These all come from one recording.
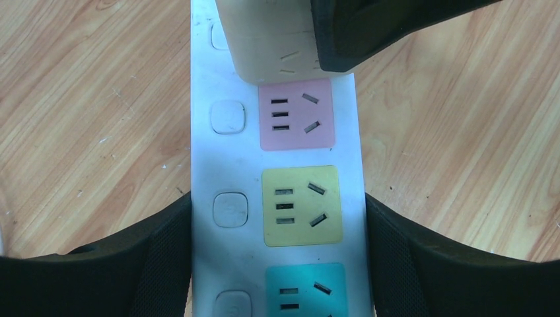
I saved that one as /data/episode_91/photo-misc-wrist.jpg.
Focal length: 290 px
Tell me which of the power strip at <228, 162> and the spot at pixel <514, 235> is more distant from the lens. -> the spot at pixel <514, 235>
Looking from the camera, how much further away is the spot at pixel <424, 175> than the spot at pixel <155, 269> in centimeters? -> ~6.8 centimeters
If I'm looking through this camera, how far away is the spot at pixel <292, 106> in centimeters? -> ~13.1 centimeters
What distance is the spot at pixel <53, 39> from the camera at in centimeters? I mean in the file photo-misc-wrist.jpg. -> ~17.6 centimeters
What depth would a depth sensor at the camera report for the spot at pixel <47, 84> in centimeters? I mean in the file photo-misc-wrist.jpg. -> ~17.2 centimeters
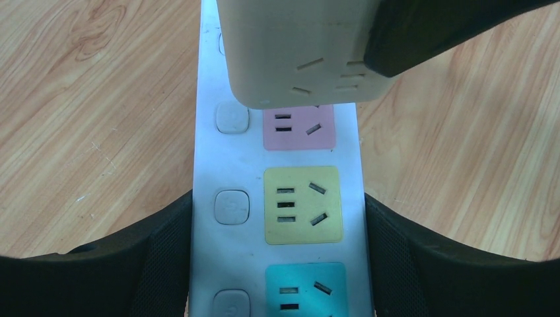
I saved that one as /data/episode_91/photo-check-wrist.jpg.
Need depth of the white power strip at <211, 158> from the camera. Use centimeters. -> ~12.9 centimeters
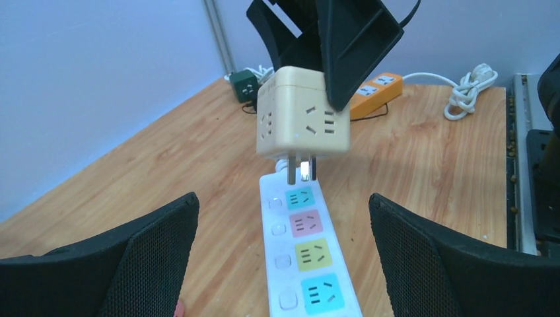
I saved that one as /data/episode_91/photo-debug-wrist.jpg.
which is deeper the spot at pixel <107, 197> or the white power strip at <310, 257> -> the spot at pixel <107, 197>
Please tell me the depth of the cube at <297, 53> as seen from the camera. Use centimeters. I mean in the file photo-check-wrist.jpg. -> ~7.0 centimeters
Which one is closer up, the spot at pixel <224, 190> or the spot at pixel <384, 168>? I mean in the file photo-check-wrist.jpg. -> the spot at pixel <224, 190>
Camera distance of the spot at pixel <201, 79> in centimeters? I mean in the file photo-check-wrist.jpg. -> ~13.8 centimeters
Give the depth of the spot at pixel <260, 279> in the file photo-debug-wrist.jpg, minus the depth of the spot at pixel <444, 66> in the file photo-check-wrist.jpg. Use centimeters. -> 13.2 centimeters
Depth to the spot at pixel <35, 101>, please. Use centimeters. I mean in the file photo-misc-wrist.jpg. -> ~17.0 centimeters
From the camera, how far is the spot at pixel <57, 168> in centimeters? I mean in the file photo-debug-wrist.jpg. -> ~55.4 centimeters
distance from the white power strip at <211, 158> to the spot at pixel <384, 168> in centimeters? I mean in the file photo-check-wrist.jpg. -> ~9.6 centimeters
